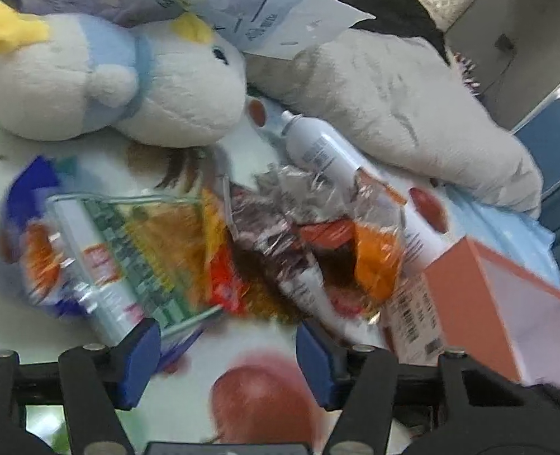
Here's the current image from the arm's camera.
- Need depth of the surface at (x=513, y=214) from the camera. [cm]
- 93.5 cm
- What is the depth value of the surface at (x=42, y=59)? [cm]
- 22.4 cm
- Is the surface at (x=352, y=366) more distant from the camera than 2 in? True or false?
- true
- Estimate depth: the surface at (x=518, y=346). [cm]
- 57.3 cm
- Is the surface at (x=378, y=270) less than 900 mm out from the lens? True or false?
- true
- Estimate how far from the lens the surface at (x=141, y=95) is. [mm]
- 291 mm
